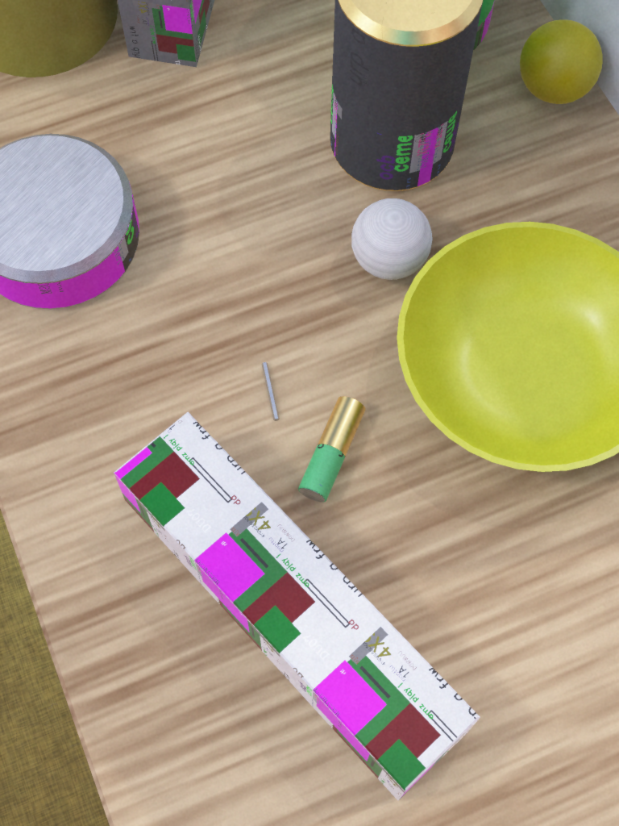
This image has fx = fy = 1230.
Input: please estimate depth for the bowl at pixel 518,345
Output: 60.5 centimeters.
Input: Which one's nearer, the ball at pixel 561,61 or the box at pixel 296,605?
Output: The box.
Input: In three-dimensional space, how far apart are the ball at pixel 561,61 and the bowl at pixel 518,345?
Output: 15.1 centimeters.
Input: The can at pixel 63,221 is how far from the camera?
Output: 59.4 centimeters.
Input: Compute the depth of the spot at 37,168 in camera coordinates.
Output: 60.6 centimeters.
